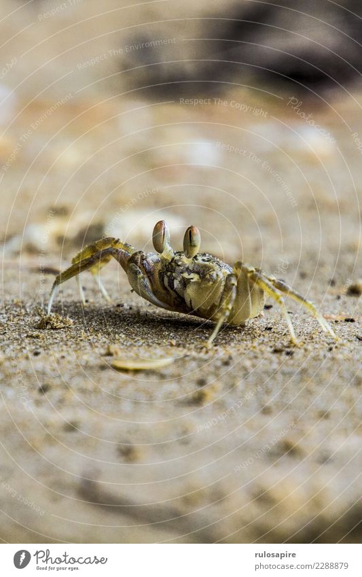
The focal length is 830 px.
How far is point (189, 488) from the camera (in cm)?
22.0
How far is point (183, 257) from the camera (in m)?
0.278
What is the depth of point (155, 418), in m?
0.241
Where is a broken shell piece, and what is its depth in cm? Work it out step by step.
Location: (140, 363)
Edge pixels: (111, 365), (174, 359)
Size in the image = sqrt((174 - 111)^2 + (365 - 359)^2) = 63 px
Physical size ≈ 2.0 cm
Distance from the camera = focal length * physical size / size in the image = 830 * 2.0 / 63 = 26.3 cm
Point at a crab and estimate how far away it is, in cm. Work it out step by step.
Location: (188, 281)
Edge pixels: (76, 255), (335, 334)
Size in the image = sqrt((335 - 76)^2 + (334 - 255)^2) = 271 px
Physical size ≈ 8.9 cm
Distance from the camera = focal length * physical size / size in the image = 830 * 8.9 / 271 = 27.3 cm
